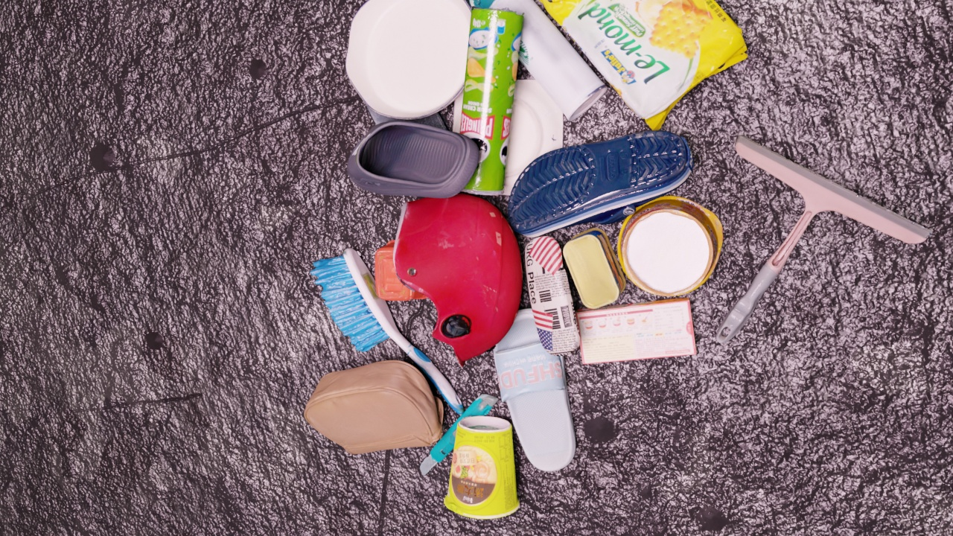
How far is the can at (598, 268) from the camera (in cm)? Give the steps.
Edge pixels: (579, 233), (608, 305)
Real size parallel to the image plane ~ 10.6 cm
Size in pixels = sqrt((608 - 579)**2 + (305 - 233)**2) = 78 px
Focal length ~ 680 px
Distance from the camera = focal length * real size / size in pixels = 680 * 10.6 / 78 = 92.4 cm
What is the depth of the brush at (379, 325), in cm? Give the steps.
Edge pixels: (345, 249), (460, 413)
Real size parallel to the image plane ~ 31.0 cm
Size in pixels = sqrt((460 - 345)**2 + (413 - 249)**2) = 200 px
Distance from the camera = focal length * real size / size in pixels = 680 * 31.0 / 200 = 105.4 cm
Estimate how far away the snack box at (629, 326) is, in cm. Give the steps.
Edge pixels: (579, 336), (693, 326)
Real size parallel to the image plane ~ 16.0 cm
Size in pixels = sqrt((693 - 579)**2 + (336 - 326)**2) = 114 px
Distance from the camera = focal length * real size / size in pixels = 680 * 16.0 / 114 = 95.4 cm
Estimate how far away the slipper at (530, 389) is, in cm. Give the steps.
Edge pixels: (519, 310), (548, 472)
Real size parallel to the image plane ~ 23.7 cm
Size in pixels = sqrt((548 - 519)**2 + (472 - 310)**2) = 165 px
Distance from the camera = focal length * real size / size in pixels = 680 * 23.7 / 165 = 97.7 cm
